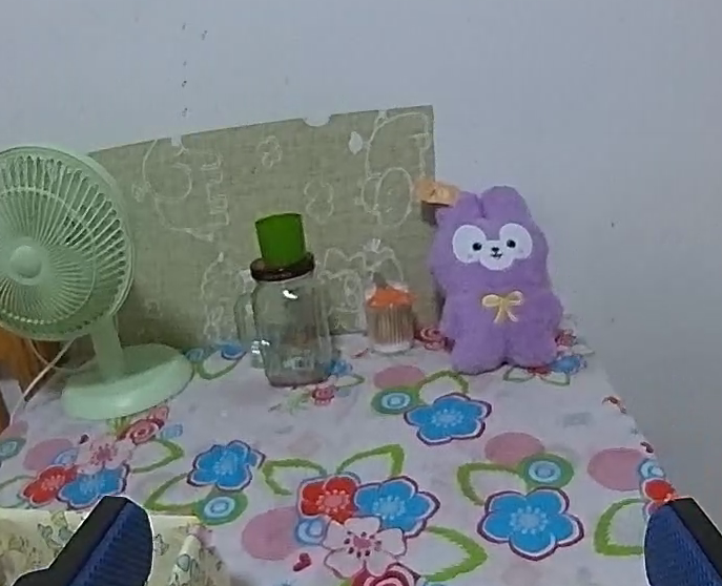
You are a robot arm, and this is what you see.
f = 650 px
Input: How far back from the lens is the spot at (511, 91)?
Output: 29.5 in.
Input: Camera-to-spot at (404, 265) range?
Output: 32.6 in.
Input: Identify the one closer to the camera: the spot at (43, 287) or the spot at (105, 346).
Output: The spot at (43, 287).
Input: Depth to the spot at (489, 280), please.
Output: 27.7 in.
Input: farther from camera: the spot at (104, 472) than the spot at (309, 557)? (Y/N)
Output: Y.
